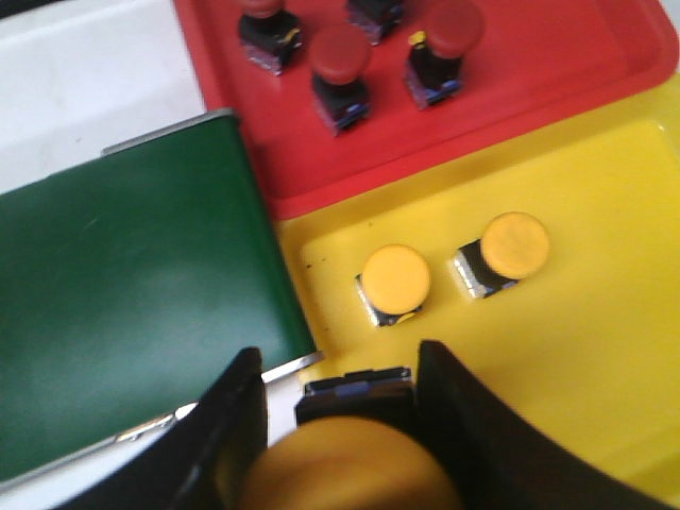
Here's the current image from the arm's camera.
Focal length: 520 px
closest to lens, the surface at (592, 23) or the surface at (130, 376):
The surface at (130, 376).
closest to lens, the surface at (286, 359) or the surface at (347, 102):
The surface at (286, 359).
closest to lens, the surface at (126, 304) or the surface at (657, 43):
The surface at (126, 304).
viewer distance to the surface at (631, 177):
0.38 m.
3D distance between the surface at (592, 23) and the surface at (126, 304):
0.39 m.
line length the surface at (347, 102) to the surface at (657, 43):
0.23 m.
